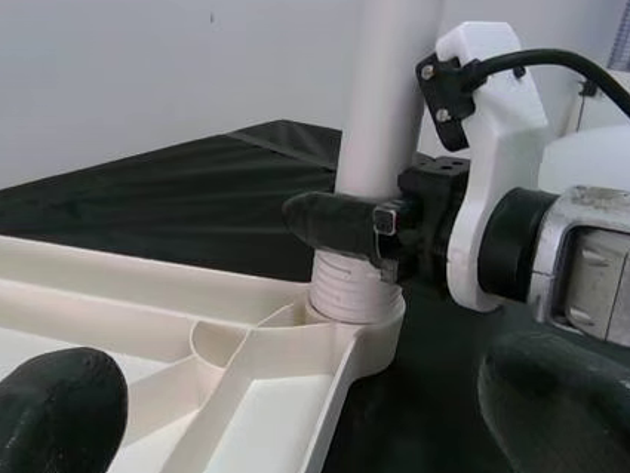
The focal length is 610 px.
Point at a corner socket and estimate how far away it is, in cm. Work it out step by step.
Location: (352, 292)
Edge pixels: (312, 281), (403, 304)
Span in pixels = √((403 - 312)² + (304 - 281)²) = 94 px
Real span ≈ 5.3 cm
Distance = focal length × real span / span in pixels = 610 × 5.3 / 94 = 34.4 cm
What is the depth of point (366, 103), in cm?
28.3
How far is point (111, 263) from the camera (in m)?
0.373
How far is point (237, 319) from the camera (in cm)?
35.8
